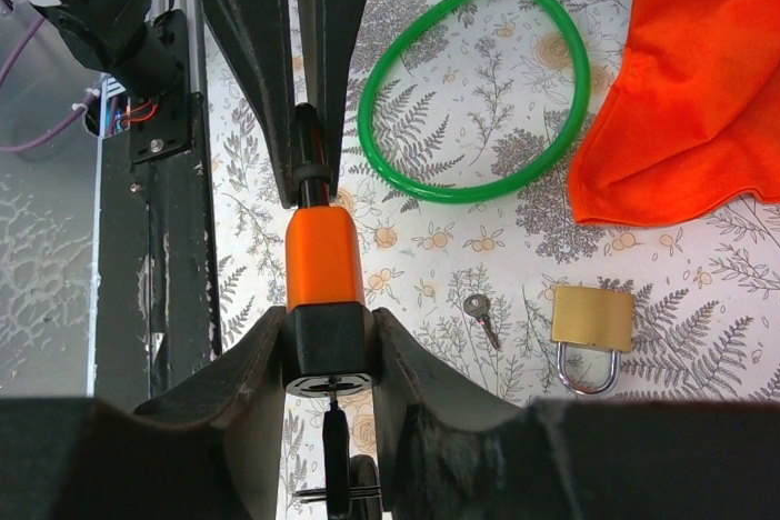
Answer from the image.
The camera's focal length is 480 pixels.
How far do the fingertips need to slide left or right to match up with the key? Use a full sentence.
Compared with the fingertips, the key sits off to the side by 107 mm right.
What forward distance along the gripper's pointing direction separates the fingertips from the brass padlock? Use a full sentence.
To be level with the brass padlock, the gripper must still advance 89 mm.
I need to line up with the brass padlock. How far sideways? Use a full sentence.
The side offset from the fingertips to the brass padlock works out to 171 mm right.
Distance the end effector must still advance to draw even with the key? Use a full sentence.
The axial distance from the jaws to the key is 122 mm.
